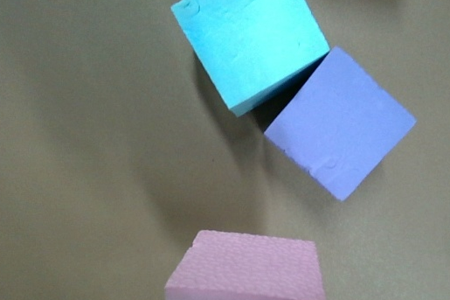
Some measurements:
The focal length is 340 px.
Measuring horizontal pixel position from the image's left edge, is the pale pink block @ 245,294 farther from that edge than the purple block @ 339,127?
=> No
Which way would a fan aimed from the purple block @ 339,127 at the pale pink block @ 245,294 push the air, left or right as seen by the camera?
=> Left
